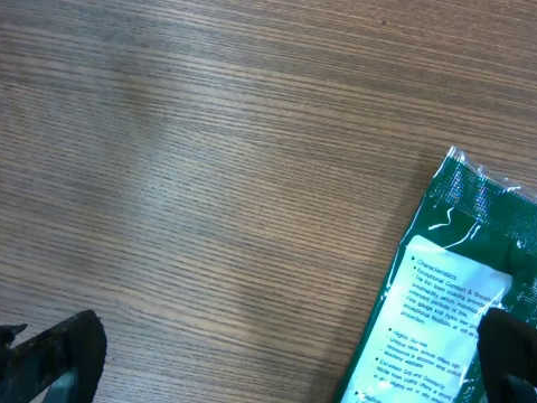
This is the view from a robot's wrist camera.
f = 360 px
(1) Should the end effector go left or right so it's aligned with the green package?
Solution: Right
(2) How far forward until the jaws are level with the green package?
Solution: 0.076 m
